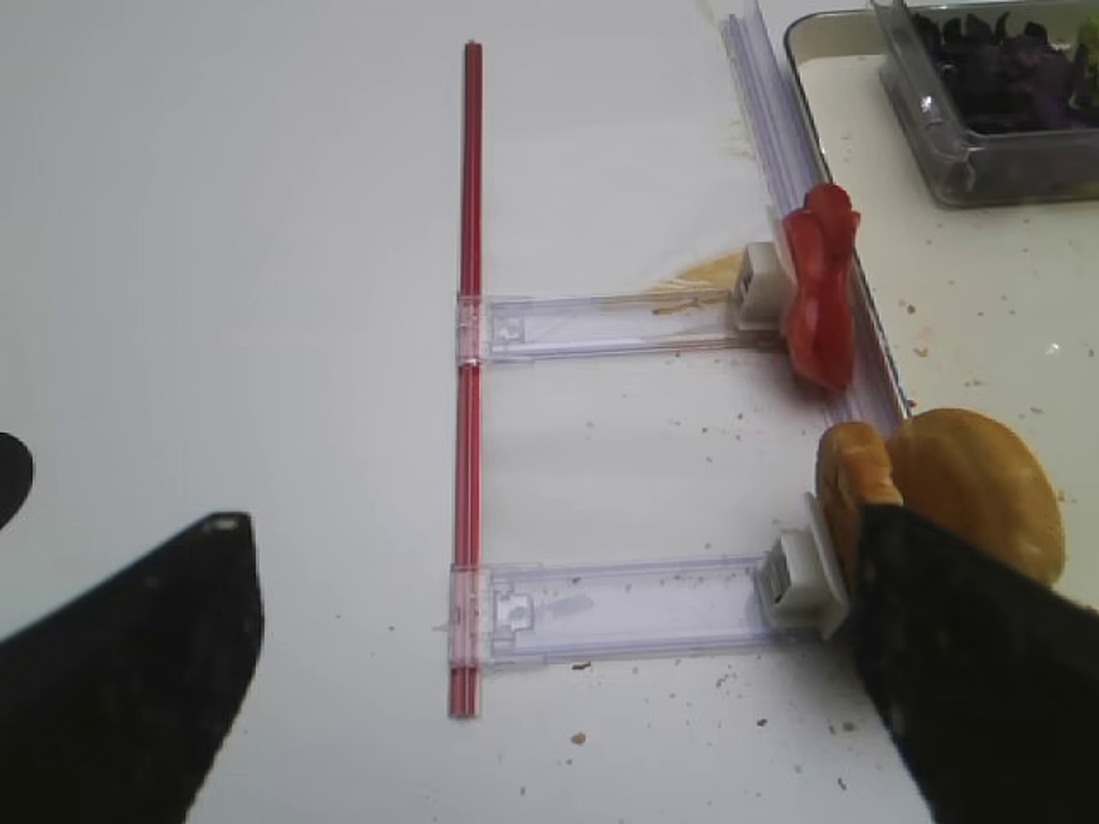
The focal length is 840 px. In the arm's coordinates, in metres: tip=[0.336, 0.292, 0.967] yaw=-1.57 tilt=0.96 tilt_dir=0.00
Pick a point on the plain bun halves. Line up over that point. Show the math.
Plain bun halves: pixel (941, 490)
Going straight down, the gripper lands at: (549, 787)
Offset right in the picture ≈ 0.128 m
Offset up in the picture ≈ 0.077 m
Picture right, in the arm's axes = (cos(yaw), sin(yaw)) = (cos(-1.57), sin(-1.57)) = (0.001, -1.000)
Picture up, in the arm's axes = (-sin(yaw), cos(yaw)) = (1.000, 0.001)
Move = offset right · picture right + offset up · picture up = 0.128 · (0.001, -1.000) + 0.077 · (1.000, 0.001) = (0.077, -0.128) m
Target = tip + move = (0.336, 0.292) + (0.077, -0.128) = (0.413, 0.164) m
Length of the move = √(0.077² + (-0.128)²) = 0.149 m
Lined up already (within 0.02 m)? 0.149 ≥ 0.02, so no
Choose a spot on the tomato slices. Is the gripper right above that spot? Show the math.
Tomato slices: pixel (819, 285)
Going straight down, the gripper lands at: (549, 787)
Offset right in the picture ≈ 0.113 m
Offset up in the picture ≈ 0.179 m
Picture right, in the arm's axes = (cos(yaw), sin(yaw)) = (cos(-1.57), sin(-1.57)) = (0.001, -1.000)
Picture up, in the arm's axes = (-sin(yaw), cos(yaw)) = (1.000, 0.001)
Move = offset right · picture right + offset up · picture up = 0.113 · (0.001, -1.000) + 0.179 · (1.000, 0.001) = (0.179, -0.113) m
Target = tip + move = (0.336, 0.292) + (0.179, -0.113) = (0.515, 0.179) m
Length of the move = √(0.179² + (-0.113)²) = 0.212 m
Lined up (within 0.02 m)? 0.212 ≥ 0.02, so no
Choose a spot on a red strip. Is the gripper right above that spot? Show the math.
Red strip: pixel (466, 378)
Going straight down, the gripper lands at: (549, 787)
Offset right in the picture ≈ -0.038 m
Offset up in the picture ≈ 0.172 m
Picture right, in the arm's axes = (cos(yaw), sin(yaw)) = (cos(-1.57), sin(-1.57)) = (0.001, -1.000)
Picture up, in the arm's axes = (-sin(yaw), cos(yaw)) = (1.000, 0.001)
Move = offset right · picture right + offset up · picture up = -0.038 · (0.001, -1.000) + 0.172 · (1.000, 0.001) = (0.172, 0.038) m
Target = tip + move = (0.336, 0.292) + (0.172, 0.038) = (0.508, 0.330) m
Length of the move = √(0.172² + 0.038²) = 0.176 m
Lined up (within 0.02 m)? 0.176 ≥ 0.02, so no
